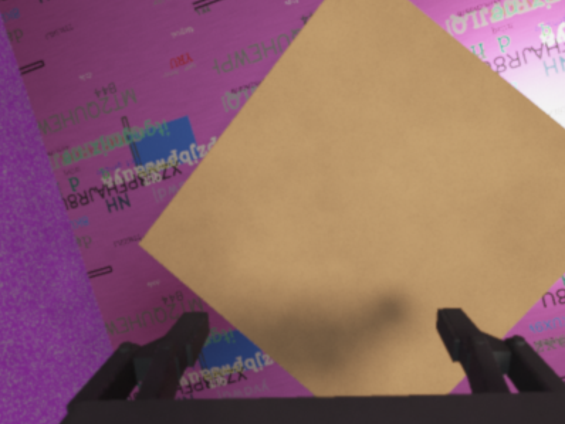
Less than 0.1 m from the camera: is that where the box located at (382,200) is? no
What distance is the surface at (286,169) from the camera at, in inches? In this image, the depth of the surface at (286,169) is roughly 9.0 in.
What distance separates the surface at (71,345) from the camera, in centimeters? From the lens, the surface at (71,345) is about 66.1 cm away.
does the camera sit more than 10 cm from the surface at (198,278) yes
